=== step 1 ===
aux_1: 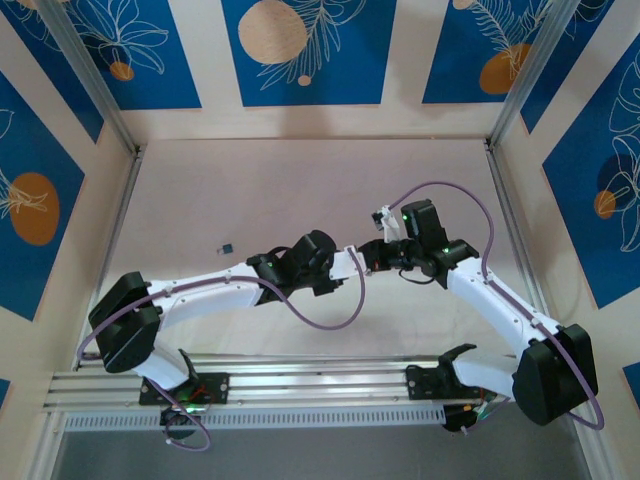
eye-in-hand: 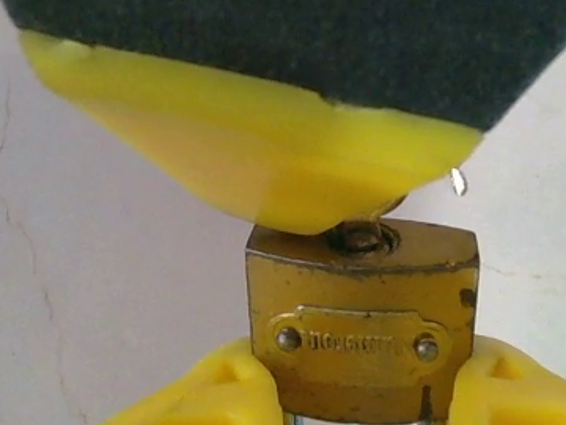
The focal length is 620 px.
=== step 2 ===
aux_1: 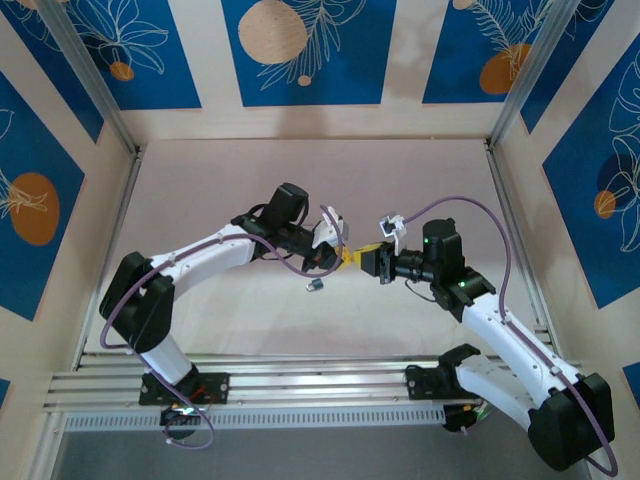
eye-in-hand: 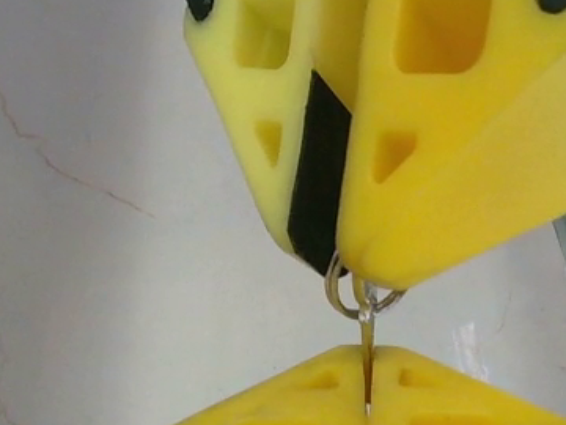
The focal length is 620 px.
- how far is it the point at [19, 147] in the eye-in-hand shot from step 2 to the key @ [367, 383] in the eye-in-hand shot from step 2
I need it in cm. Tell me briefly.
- That's roughly 29.9 cm.
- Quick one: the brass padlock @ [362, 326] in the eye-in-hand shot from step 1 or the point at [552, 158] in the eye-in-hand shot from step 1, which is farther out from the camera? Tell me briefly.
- The point at [552, 158] in the eye-in-hand shot from step 1 is the farther one.
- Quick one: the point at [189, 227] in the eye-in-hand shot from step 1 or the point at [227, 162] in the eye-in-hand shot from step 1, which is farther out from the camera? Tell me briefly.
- Farther: the point at [189, 227] in the eye-in-hand shot from step 1
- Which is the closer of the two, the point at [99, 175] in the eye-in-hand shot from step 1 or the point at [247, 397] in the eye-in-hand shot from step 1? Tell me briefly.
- The nearer one is the point at [247, 397] in the eye-in-hand shot from step 1.
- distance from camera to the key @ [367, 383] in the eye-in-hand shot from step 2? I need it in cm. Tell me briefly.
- It's about 8.0 cm away.
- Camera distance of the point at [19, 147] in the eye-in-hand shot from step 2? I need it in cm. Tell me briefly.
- About 33.5 cm from the camera.
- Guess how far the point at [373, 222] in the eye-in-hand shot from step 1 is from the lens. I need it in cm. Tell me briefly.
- Around 8.1 cm.
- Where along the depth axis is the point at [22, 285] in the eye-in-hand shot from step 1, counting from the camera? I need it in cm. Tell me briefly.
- 33.6 cm.
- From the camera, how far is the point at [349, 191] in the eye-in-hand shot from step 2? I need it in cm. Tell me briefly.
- The depth is 7.0 cm.
